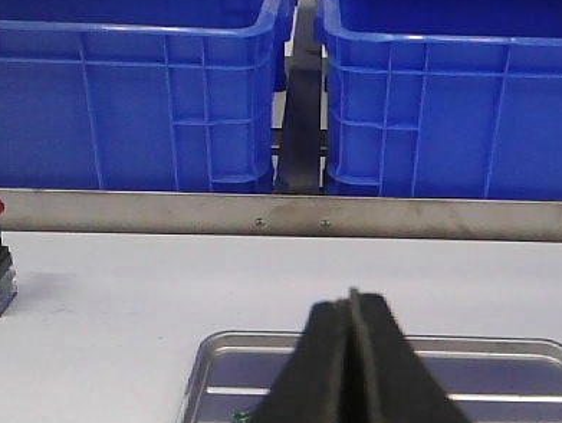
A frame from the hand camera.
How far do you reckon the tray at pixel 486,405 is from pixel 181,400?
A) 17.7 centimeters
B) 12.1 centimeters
A

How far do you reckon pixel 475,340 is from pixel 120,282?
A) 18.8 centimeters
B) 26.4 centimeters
B

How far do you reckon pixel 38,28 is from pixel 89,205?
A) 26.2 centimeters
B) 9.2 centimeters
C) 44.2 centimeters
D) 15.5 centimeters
D

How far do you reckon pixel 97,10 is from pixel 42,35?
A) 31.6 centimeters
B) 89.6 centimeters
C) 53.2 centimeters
A

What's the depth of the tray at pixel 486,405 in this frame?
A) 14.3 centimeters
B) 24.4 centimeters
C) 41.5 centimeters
C

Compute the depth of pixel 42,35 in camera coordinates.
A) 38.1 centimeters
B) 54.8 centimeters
B

